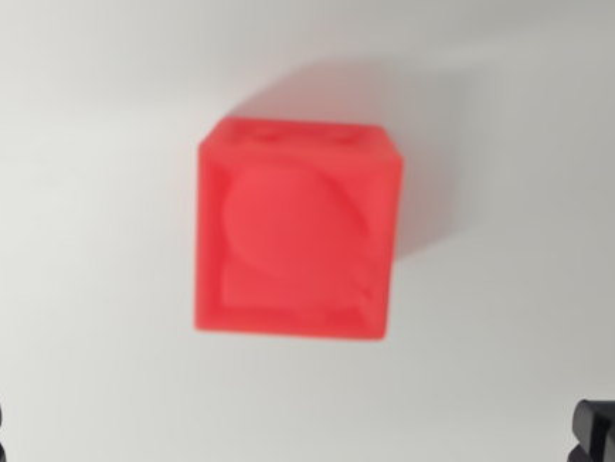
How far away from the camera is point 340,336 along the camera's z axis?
20.3 cm

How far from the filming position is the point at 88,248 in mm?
248

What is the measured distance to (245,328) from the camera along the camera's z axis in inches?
7.92

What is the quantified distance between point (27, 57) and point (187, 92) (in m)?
0.051

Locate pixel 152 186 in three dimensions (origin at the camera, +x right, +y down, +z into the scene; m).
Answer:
(-0.052, -0.015, 0.241)

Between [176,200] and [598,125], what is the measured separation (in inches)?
5.58

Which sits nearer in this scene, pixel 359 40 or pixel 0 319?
pixel 359 40

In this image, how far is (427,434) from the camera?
0.885 feet

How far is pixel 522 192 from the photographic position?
0.242 m

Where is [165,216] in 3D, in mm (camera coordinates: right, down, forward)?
(-49, -5, 244)

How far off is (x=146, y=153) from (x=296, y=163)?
0.071 metres

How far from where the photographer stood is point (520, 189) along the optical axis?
24.2cm

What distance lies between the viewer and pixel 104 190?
242 millimetres

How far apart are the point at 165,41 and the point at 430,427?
0.166 m

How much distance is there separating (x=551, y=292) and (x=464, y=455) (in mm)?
71

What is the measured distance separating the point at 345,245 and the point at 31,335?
0.129 m

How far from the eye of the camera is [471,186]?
0.242 meters

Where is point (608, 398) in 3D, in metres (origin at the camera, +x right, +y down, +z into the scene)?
(0.111, 0.062, 0.267)

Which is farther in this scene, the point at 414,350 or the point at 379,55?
the point at 414,350

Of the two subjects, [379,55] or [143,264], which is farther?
[143,264]

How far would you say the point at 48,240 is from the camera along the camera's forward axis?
0.810 ft
